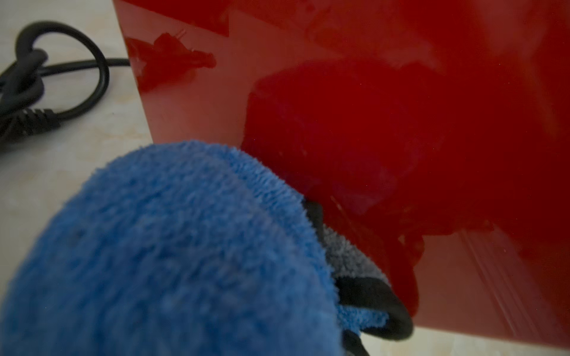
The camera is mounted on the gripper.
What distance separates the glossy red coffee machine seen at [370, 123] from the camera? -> 5.7 cm
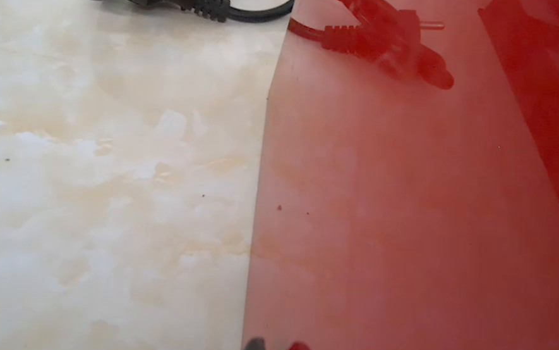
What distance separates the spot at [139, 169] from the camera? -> 19.5 cm
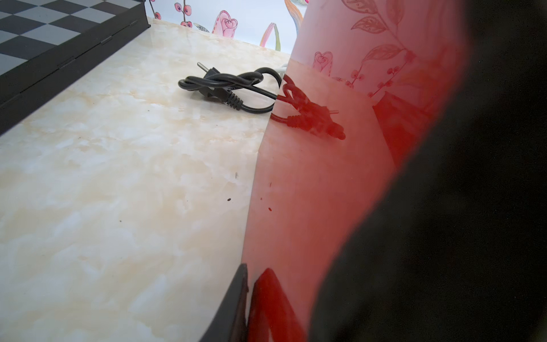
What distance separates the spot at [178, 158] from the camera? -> 19.9 cm
